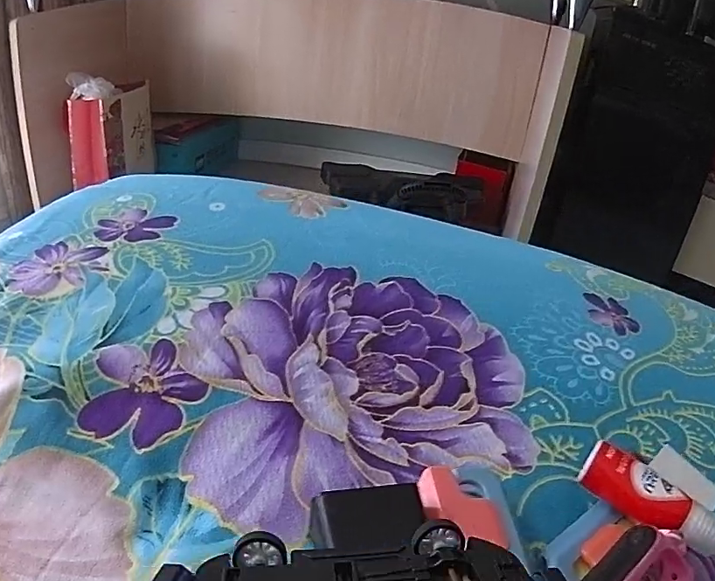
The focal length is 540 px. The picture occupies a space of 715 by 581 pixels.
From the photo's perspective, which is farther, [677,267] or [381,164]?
[381,164]

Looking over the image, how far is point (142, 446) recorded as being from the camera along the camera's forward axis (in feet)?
0.730

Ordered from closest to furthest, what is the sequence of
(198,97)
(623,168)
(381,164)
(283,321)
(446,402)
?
(446,402)
(283,321)
(623,168)
(198,97)
(381,164)

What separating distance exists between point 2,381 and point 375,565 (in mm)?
235

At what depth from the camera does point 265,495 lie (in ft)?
0.689

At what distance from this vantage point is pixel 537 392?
28.3cm

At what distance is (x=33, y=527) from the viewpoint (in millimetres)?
177

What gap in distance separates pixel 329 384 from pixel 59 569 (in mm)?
158

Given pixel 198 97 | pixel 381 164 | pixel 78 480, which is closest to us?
pixel 78 480

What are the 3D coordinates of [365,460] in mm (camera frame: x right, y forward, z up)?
(4, 232, -76)

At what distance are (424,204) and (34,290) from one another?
2.859 feet

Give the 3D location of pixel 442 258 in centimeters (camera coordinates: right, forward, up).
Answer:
(6.2, 39.4, 2.5)

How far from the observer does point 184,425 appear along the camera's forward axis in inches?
9.31

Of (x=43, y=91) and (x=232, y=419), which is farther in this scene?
(x=43, y=91)

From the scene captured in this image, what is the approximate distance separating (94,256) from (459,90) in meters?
1.179

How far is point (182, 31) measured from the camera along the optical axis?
139.7 centimetres

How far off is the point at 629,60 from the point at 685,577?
1.150 meters

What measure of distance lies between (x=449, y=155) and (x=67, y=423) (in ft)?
4.817

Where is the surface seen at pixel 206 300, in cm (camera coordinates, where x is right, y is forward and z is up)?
(-9.2, 32.1, -0.4)

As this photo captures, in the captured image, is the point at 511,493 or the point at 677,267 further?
the point at 677,267

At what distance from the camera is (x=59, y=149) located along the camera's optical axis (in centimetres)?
125.8

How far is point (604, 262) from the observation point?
125.3cm

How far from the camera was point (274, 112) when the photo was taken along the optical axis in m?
1.488
